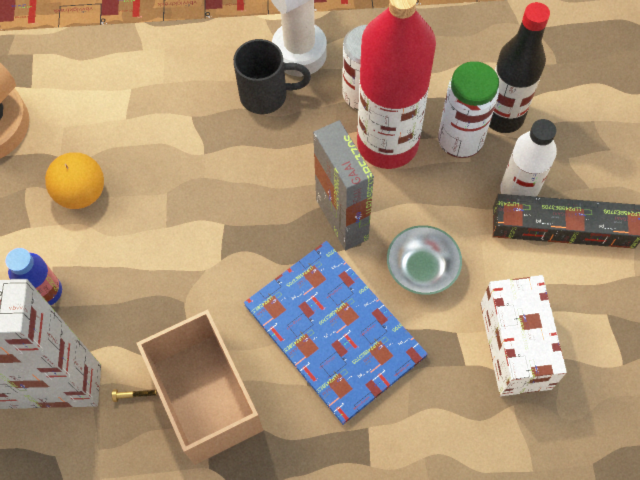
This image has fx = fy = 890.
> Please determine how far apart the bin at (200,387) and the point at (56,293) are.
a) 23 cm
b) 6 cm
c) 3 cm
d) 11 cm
a
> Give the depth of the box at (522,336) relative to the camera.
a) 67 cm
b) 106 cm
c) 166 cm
b
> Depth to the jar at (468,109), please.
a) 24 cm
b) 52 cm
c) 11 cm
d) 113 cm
d
